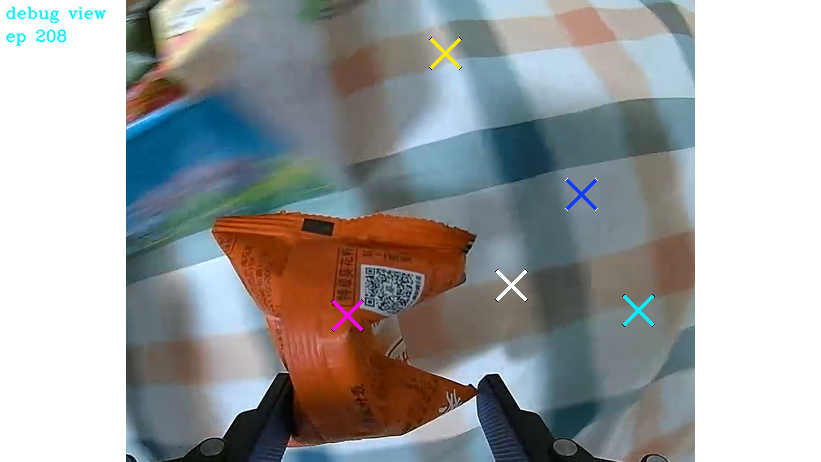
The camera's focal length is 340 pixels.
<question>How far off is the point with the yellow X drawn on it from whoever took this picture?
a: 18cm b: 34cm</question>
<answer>a: 18cm</answer>
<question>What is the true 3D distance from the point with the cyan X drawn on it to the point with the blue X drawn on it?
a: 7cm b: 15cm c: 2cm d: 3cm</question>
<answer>a: 7cm</answer>
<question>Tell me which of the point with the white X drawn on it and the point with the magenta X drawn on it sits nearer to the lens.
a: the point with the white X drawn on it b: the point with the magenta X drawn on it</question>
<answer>b: the point with the magenta X drawn on it</answer>
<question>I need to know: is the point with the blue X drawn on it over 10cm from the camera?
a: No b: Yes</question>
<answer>b: Yes</answer>
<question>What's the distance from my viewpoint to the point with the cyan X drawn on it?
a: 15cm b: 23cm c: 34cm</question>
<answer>a: 15cm</answer>
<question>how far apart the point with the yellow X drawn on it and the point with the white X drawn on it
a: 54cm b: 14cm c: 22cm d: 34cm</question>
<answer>b: 14cm</answer>
